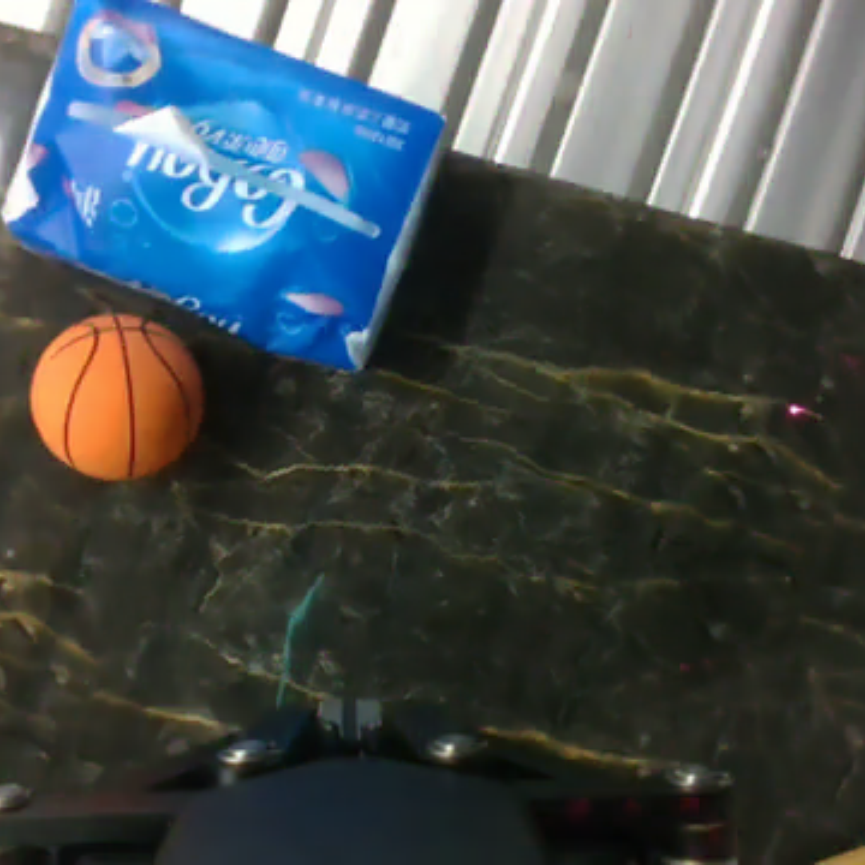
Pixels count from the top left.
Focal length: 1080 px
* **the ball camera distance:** 0.368 metres.
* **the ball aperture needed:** 0.057 metres.
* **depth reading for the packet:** 0.370 metres.
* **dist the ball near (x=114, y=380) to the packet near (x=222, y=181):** 0.077 metres.
